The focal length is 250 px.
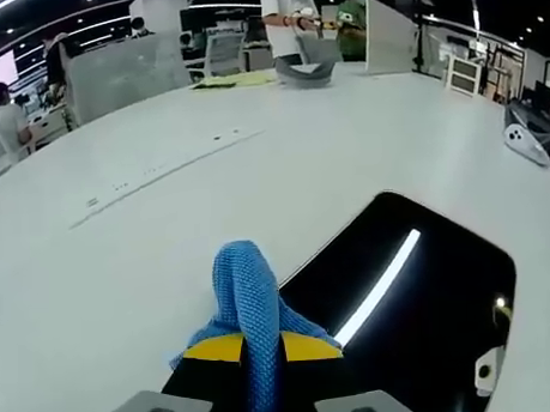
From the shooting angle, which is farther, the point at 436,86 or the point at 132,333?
the point at 436,86

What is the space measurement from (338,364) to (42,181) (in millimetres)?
536

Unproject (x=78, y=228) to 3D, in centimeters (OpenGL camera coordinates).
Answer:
(-21.1, -2.1, -21.2)

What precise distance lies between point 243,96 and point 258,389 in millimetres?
621

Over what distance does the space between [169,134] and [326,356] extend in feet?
1.372

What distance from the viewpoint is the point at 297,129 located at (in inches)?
14.75

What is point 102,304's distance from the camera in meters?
0.143

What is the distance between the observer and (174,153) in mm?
331

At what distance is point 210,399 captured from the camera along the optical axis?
5.5 cm

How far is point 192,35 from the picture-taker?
3.145 meters

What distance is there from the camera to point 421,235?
18.3cm

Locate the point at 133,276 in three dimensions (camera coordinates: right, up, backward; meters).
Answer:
(-0.107, -0.052, -0.165)

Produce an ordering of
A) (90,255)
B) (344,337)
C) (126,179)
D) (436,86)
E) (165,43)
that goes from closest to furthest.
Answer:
(344,337) → (90,255) → (126,179) → (165,43) → (436,86)

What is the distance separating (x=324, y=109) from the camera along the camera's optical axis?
466 mm

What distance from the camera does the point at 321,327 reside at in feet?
0.423

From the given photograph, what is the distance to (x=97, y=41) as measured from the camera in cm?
369.6

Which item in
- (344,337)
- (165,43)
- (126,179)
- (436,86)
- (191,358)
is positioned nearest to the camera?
(191,358)

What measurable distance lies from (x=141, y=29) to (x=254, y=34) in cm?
213.9

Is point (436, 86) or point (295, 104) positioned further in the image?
point (436, 86)

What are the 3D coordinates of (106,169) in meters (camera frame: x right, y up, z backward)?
(-0.254, 0.060, -0.319)

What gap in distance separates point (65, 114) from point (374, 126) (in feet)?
8.244

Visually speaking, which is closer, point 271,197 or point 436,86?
point 271,197

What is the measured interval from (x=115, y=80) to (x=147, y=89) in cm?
13.9
